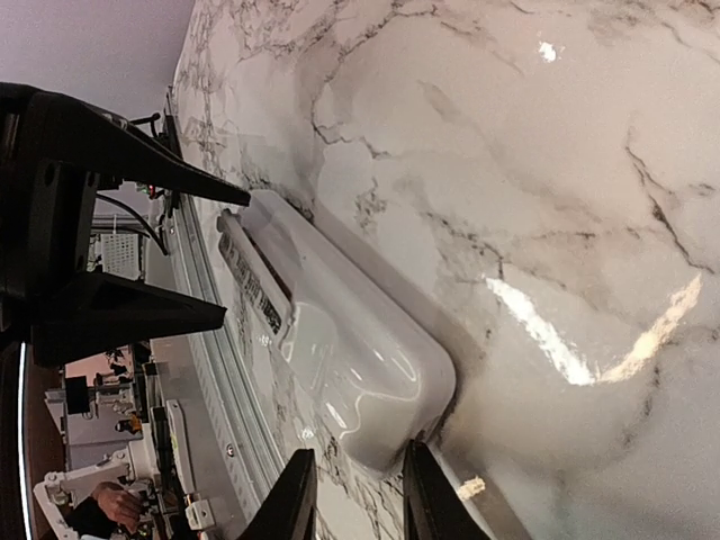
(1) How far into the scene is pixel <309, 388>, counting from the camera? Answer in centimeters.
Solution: 11.2 cm or so.
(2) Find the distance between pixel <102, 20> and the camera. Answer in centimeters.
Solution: 45.0 cm or so.
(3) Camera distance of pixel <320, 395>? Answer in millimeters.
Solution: Depth: 108 mm.
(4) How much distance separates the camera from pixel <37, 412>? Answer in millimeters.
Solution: Maybe 2495 mm.
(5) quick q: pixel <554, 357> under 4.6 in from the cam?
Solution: Yep.
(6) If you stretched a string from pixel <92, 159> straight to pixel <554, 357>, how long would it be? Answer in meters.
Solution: I get 0.138 m.
